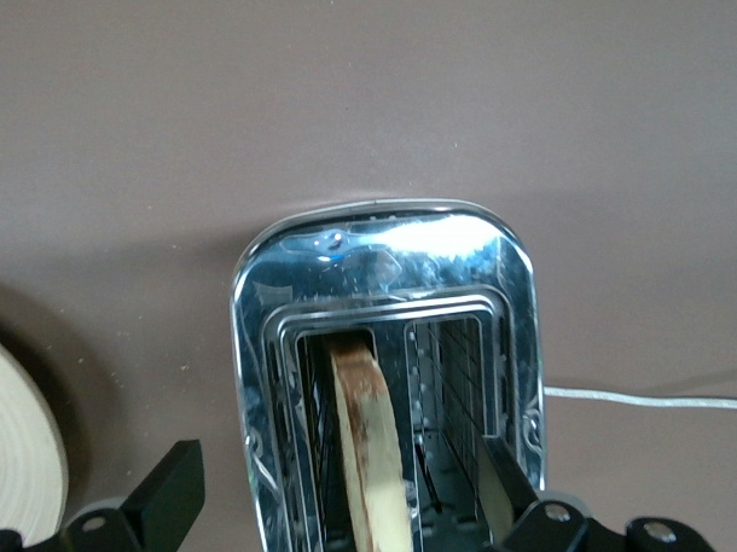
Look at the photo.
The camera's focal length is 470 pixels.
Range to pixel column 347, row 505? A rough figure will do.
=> 25 cm
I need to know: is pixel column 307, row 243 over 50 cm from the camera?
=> no
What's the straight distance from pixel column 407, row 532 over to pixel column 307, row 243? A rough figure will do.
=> 13 cm
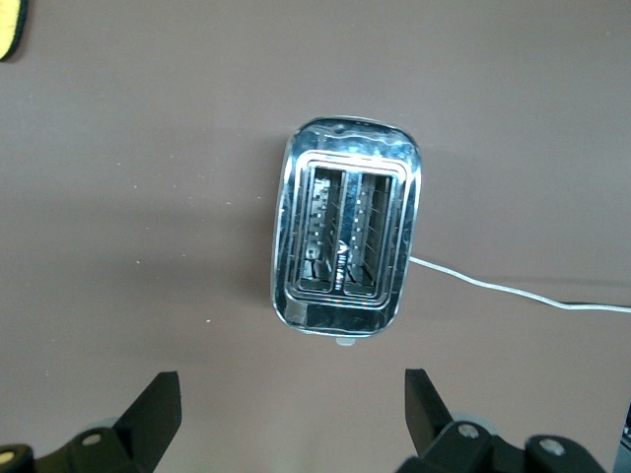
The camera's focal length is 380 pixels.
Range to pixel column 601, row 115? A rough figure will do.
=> 59 cm
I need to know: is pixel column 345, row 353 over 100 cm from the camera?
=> no
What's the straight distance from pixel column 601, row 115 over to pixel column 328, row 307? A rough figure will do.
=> 54 cm
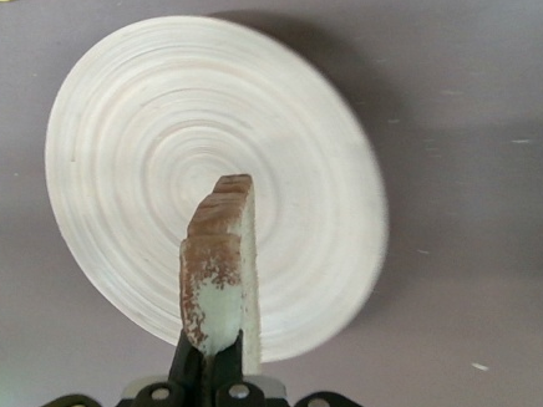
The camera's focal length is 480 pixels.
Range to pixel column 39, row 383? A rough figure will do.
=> 63 cm
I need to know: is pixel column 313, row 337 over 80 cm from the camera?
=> no
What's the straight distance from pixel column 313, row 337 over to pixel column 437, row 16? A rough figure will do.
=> 26 cm
